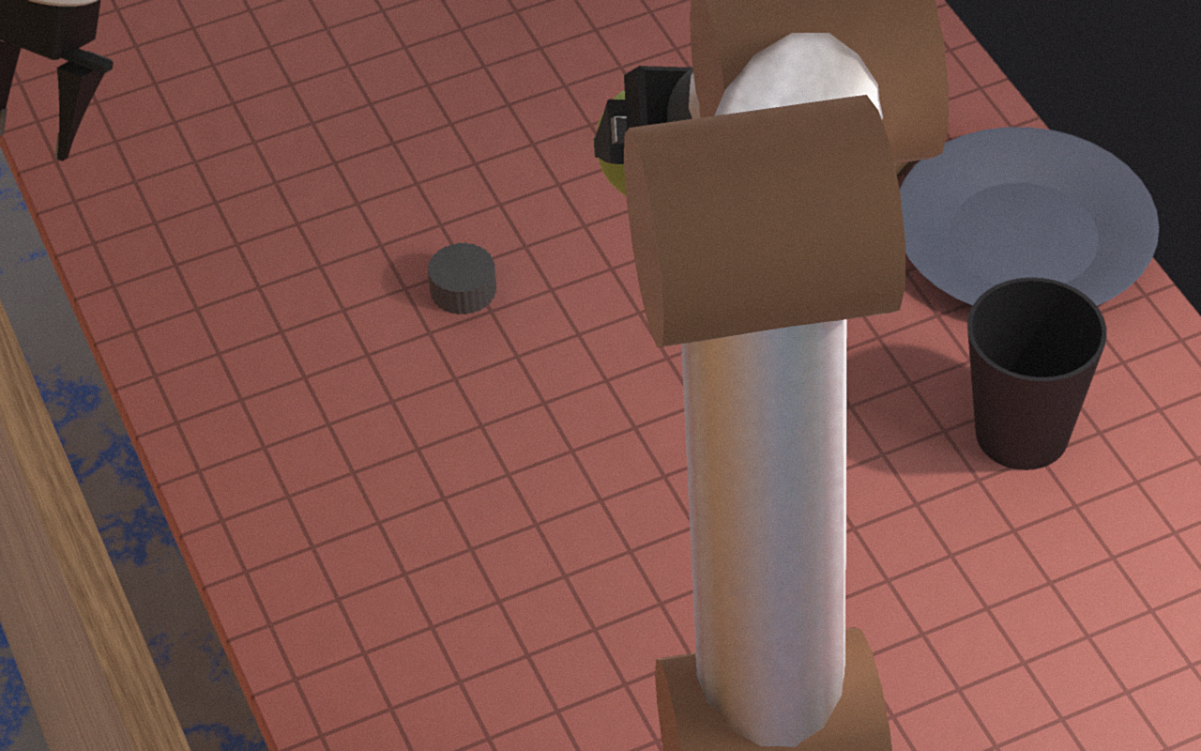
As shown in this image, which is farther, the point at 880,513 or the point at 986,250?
the point at 986,250

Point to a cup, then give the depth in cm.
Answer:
[1033, 346], 176.7 cm

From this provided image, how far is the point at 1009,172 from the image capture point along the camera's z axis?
1.93 meters

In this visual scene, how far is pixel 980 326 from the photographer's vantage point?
1.73 metres

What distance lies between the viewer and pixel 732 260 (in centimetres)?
118.1

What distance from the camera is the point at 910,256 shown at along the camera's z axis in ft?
6.10

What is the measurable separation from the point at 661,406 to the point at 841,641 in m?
0.45

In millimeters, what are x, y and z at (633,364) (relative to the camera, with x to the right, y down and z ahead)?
(22, -7, 1831)

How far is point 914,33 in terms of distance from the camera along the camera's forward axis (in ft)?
4.29

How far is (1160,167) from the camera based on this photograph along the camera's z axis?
7.810ft

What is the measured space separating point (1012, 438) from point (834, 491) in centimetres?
45.5

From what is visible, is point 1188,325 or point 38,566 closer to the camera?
point 38,566

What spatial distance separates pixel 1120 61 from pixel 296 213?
2.685ft

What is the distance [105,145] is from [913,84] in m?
0.84

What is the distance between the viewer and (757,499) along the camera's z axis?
1.29 metres

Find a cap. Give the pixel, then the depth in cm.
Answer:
[462, 278], 185.5 cm

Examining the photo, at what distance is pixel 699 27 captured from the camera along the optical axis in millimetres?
1348

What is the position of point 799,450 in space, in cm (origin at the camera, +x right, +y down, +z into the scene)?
(9.2, 3.4, 127.1)

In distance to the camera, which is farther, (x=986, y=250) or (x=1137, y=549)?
(x=986, y=250)
